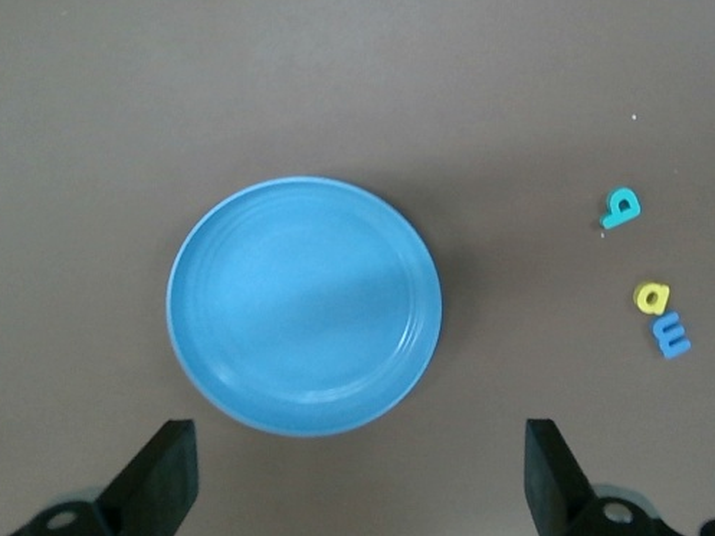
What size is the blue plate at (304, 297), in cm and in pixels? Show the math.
Actual size ≈ 19.7 cm
Edge pixels: (167, 306), (440, 306)
Size in the image = 440 - 167 = 273 px
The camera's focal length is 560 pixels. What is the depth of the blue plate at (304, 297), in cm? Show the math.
Depth = focal length * actual size / size in the image = 560 * 19.7 / 273 = 40.4 cm
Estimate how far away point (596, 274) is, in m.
0.443
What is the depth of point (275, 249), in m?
0.411
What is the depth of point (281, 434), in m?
0.420
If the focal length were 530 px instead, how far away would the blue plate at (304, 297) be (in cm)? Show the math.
Depth = focal length * actual size / size in the image = 530 * 19.7 / 273 = 38.2 cm
